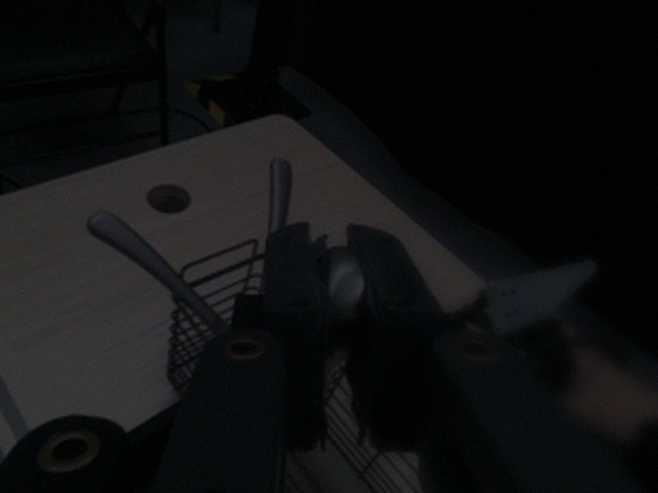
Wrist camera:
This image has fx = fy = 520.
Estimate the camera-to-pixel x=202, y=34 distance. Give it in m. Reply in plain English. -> From the lens, pixel x=202, y=34 is about 2.23 metres away.
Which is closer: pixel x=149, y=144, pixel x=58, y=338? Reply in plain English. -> Out of pixel x=149, y=144 and pixel x=58, y=338, closest to the camera is pixel x=58, y=338.
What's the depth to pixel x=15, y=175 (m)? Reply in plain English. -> From the viewpoint of this photo, pixel x=15, y=175 is 1.36 metres away.
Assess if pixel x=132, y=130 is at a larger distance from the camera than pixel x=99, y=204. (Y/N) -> Y
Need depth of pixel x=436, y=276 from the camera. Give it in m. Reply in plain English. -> The z-distance from the camera to pixel x=436, y=276 is 0.61 metres.
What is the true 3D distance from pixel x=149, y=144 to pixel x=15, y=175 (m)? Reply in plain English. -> The segment joining pixel x=149, y=144 and pixel x=15, y=175 has a length of 0.40 metres.
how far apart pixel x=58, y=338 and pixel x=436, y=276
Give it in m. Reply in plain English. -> The Euclidean distance from pixel x=58, y=338 to pixel x=436, y=276 measures 0.40 metres.
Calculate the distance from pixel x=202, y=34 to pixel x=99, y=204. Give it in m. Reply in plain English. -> Pixel x=202, y=34 and pixel x=99, y=204 are 1.92 metres apart.
